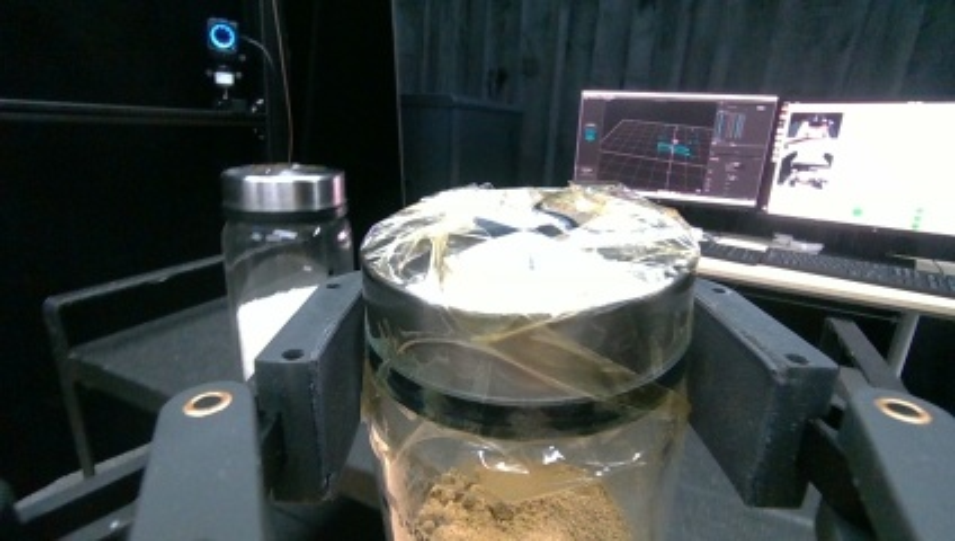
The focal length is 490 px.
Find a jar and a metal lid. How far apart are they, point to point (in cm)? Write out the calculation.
Jar: pixel (287, 231), depth ≈ 20.2 cm
Metal lid: pixel (264, 185), depth ≈ 19.4 cm
Difference in the image plane ≈ 1.8 cm
Depth difference = 20.2 - 19.4 = 0.8 cm
Total distance = √(difference in the image plane² + depth difference²) = √(1.8² + 0.8²) = 2.0 cm
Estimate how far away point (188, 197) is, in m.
1.281
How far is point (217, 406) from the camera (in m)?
0.065
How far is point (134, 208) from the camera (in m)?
1.157
